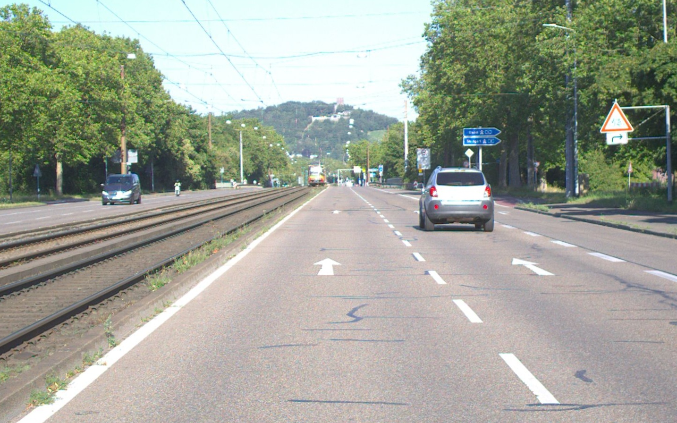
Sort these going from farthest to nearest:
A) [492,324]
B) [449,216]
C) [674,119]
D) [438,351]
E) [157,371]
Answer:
[674,119]
[449,216]
[492,324]
[438,351]
[157,371]

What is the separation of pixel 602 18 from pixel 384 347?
208 feet

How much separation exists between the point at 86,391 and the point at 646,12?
6273cm

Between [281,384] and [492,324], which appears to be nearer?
[281,384]

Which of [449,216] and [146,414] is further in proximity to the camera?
[449,216]

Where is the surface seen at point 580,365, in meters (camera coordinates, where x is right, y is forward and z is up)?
(1.94, 12.93, -1.22)

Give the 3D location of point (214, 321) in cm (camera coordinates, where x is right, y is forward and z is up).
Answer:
(-129, 1683, -113)

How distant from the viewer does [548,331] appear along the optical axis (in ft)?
51.7

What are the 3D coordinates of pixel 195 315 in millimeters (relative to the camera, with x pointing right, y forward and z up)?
(-1532, 17378, -1110)

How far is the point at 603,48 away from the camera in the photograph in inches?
2870

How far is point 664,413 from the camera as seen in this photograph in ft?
33.9

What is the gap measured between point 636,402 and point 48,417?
3.91 meters

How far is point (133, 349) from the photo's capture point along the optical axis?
46.3 feet

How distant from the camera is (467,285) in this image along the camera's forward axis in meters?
22.0

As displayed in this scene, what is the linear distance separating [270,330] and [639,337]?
3.53 meters

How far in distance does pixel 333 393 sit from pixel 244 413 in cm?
100

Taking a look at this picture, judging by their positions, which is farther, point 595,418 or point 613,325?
point 613,325

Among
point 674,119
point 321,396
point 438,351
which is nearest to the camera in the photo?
point 321,396

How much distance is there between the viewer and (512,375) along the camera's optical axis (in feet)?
40.5

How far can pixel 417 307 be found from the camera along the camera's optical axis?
18615 millimetres

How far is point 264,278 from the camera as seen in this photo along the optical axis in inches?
924

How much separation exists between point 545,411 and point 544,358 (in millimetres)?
2994

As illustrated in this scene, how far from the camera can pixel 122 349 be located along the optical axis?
14.1 metres
